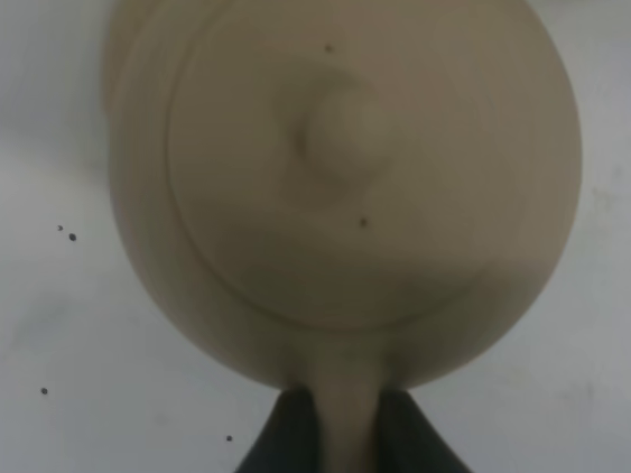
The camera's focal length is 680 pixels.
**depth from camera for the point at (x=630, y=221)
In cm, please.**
about 24.4 centimeters

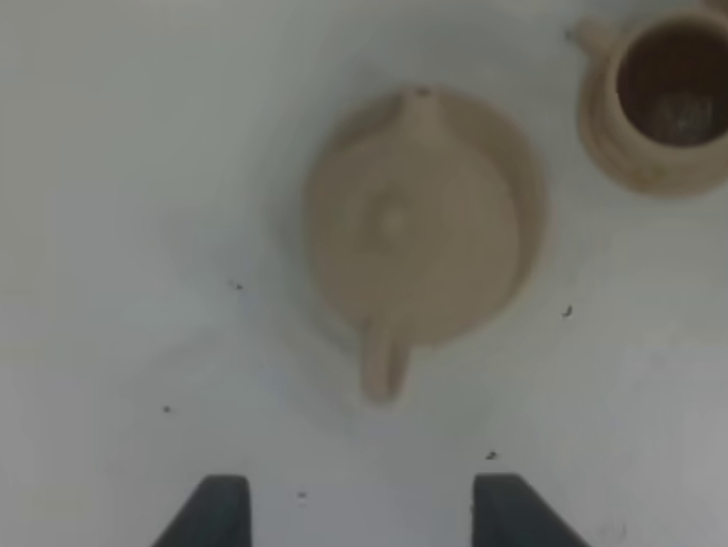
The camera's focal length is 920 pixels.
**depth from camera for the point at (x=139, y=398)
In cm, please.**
about 47.2 centimeters

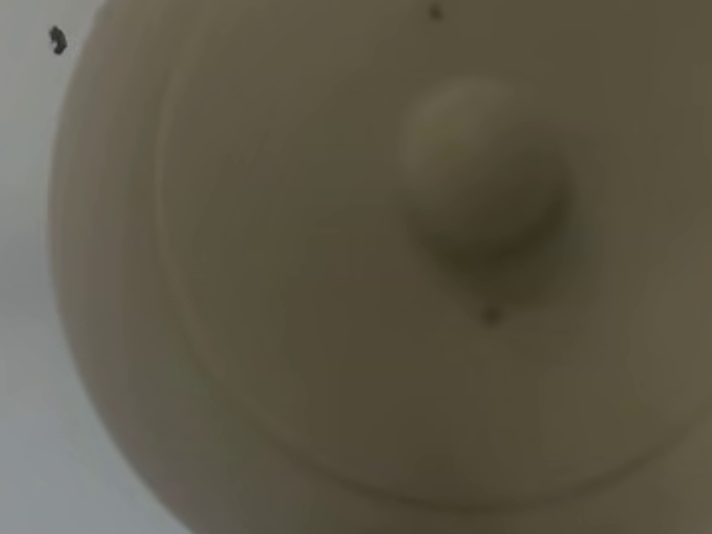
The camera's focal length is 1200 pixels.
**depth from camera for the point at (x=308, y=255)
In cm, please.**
about 14.5 centimeters

